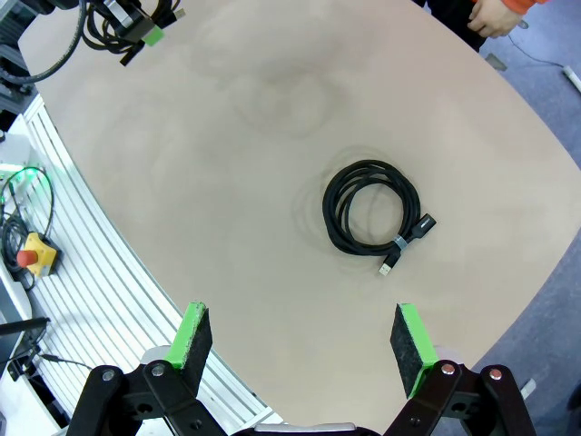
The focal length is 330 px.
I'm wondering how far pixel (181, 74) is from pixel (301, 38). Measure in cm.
19.7

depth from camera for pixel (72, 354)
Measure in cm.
62.3

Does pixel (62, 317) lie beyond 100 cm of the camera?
Nope.

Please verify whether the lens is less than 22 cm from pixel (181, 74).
Nope.

